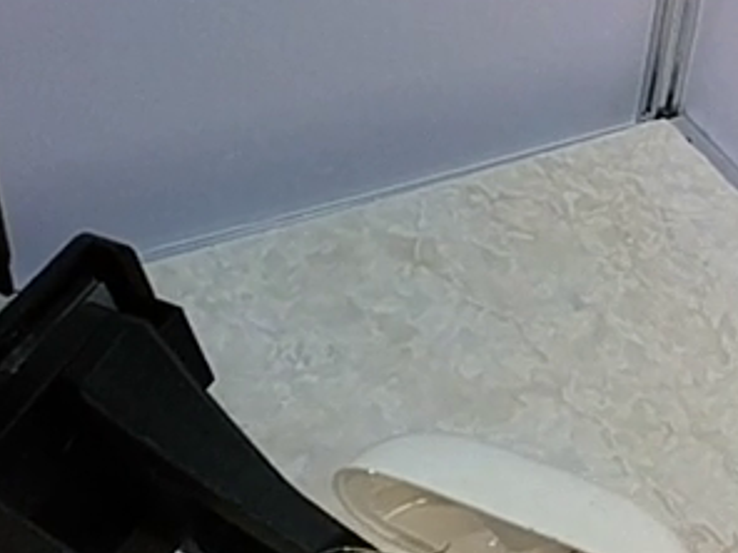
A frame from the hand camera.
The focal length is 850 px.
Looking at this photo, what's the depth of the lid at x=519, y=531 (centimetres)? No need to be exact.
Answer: 11 cm
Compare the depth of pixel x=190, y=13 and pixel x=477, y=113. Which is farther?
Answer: pixel x=477, y=113
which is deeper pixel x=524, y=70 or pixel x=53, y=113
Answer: pixel x=524, y=70
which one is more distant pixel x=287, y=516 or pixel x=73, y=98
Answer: pixel x=73, y=98
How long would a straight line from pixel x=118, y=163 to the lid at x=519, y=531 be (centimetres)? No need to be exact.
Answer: 61 cm
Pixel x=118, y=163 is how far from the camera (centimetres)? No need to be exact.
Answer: 66 cm
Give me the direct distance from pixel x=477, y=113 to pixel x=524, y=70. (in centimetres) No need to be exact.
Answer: 6 cm
